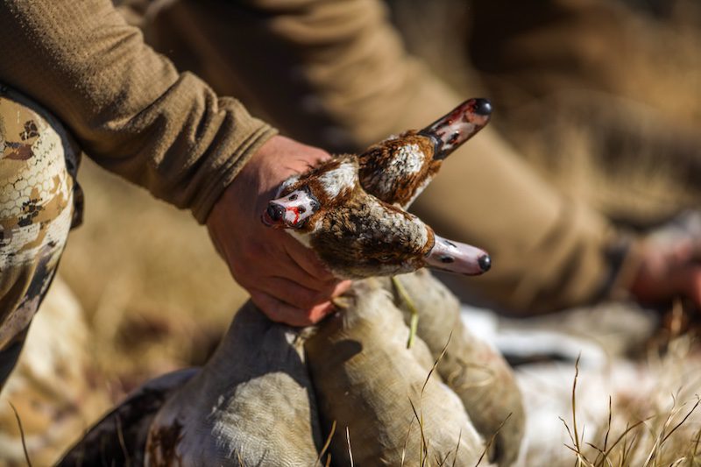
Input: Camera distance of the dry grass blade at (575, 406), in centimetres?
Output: 110.3 centimetres
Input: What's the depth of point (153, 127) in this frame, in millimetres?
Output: 1060 millimetres
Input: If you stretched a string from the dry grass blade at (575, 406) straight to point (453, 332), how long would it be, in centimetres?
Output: 12.6 centimetres
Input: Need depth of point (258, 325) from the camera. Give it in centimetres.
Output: 109.2 centimetres
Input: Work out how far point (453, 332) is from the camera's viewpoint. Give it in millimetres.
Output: 1135 millimetres
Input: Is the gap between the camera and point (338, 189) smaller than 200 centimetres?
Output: Yes
